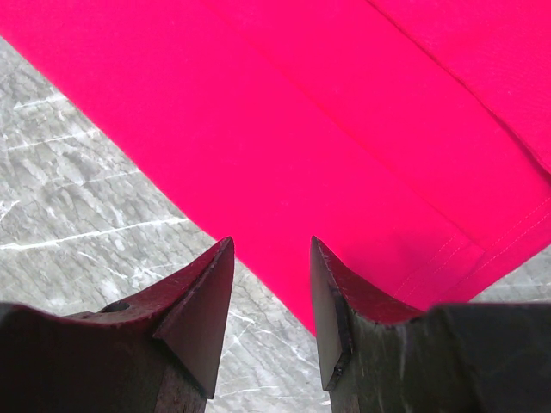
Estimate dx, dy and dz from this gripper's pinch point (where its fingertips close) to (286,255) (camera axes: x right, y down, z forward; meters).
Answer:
(0.008, 0.016, 0.082)

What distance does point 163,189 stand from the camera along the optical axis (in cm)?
23.7

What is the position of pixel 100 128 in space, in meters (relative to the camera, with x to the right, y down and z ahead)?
(-0.130, -0.054, 0.240)

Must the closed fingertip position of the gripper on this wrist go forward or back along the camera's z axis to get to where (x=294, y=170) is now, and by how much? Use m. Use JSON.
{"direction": "forward", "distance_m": 0.069}

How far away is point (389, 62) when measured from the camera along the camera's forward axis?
196 millimetres

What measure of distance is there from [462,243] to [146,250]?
22.0 centimetres

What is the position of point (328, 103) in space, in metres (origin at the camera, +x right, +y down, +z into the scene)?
(0.028, -0.062, 0.208)

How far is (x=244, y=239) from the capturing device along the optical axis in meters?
0.23

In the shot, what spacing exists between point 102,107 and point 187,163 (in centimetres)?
7.4

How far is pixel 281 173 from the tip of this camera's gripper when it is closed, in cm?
8.1

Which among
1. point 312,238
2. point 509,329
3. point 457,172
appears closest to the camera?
point 509,329

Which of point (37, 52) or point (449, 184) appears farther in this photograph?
point (37, 52)

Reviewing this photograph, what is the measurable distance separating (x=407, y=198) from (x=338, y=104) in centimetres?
7.2

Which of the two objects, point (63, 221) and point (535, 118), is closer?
point (535, 118)

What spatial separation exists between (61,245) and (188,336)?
9.68 inches

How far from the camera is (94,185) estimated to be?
0.25 metres

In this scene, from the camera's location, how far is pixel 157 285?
93mm

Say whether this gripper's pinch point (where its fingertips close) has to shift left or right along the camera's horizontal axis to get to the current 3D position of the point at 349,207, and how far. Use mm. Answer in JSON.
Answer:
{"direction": "right", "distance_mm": 48}

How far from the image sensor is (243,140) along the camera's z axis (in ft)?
0.73

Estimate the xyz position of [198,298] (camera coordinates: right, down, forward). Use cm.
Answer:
(-2.2, 2.5, 9.0)

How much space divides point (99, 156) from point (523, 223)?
287mm

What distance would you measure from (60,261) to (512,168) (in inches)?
13.05

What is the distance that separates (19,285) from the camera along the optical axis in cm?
28.8

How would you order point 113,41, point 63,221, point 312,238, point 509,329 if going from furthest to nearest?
point 63,221 > point 113,41 > point 312,238 > point 509,329

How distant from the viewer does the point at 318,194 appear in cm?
21.9

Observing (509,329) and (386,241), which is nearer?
(509,329)

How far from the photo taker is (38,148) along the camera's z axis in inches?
10.15
